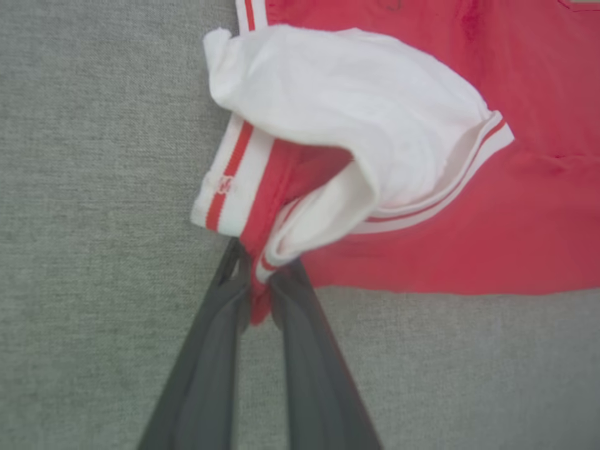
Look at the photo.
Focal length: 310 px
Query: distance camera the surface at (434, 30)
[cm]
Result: 18.2 centimeters
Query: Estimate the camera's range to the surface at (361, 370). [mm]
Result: 151 millimeters
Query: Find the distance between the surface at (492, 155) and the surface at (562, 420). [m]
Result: 0.179 meters
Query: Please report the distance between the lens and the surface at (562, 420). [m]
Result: 0.205 meters
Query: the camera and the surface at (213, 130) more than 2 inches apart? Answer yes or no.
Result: yes
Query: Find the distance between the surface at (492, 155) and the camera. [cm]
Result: 17.9 centimeters
